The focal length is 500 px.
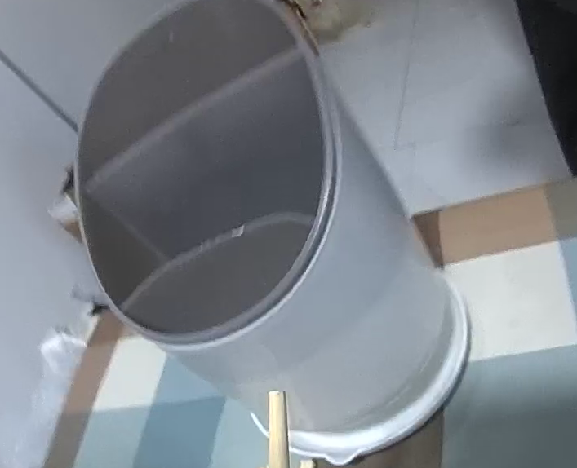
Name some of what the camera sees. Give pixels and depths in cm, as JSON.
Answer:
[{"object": "single chopstick", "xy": [280, 439], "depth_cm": 12.1}, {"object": "holder", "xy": [267, 211], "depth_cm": 19.6}]

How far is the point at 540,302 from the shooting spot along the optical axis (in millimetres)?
216

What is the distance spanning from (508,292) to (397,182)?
2.783ft

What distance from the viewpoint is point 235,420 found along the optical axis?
25.8 centimetres

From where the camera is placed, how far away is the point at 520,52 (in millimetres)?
1231

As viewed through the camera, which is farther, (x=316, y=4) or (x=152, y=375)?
(x=316, y=4)

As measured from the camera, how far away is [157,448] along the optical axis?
0.27 meters

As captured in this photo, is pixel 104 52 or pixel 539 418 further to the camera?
pixel 104 52

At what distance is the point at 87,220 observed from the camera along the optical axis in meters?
0.20

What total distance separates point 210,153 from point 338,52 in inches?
68.08

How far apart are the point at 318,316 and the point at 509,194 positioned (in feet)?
0.59

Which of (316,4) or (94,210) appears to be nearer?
(94,210)

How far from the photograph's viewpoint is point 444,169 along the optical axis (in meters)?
1.02

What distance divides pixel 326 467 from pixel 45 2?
153.2 cm

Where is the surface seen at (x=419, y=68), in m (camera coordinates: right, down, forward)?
(0.373, -0.507, 1.406)

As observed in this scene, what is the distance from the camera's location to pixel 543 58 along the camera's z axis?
330mm

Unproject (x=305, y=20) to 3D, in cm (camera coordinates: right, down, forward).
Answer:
(6.8, -87.0, 189.6)

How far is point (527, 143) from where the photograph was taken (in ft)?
3.14
